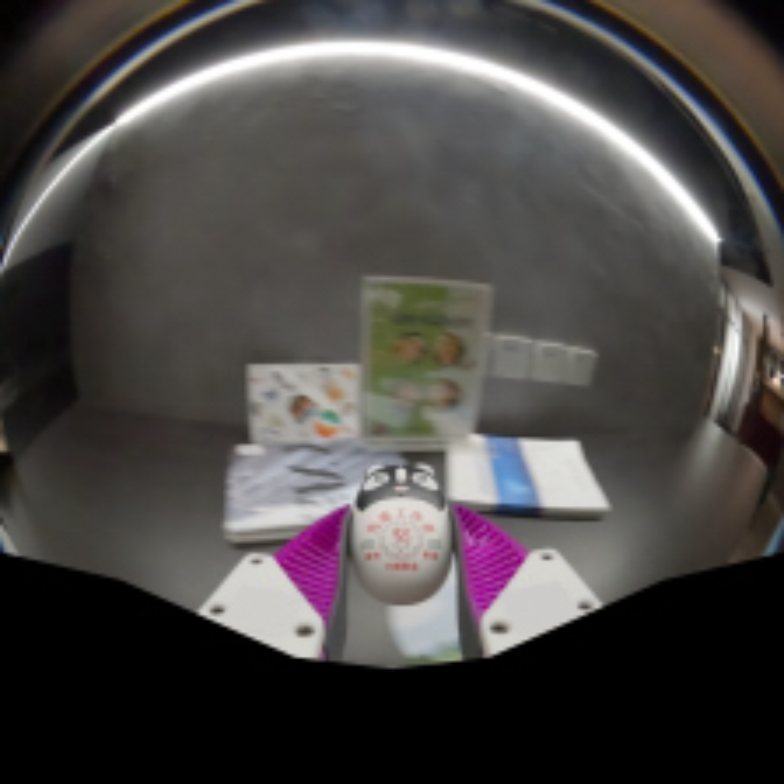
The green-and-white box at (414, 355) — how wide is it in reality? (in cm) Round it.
Approximately 22 cm.

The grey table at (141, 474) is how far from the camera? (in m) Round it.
That's 0.39 m.

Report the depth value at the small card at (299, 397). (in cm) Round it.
Close to 56 cm.

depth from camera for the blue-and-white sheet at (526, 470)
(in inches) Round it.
20 in.

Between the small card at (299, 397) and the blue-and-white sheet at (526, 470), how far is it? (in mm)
About 447 mm apart.

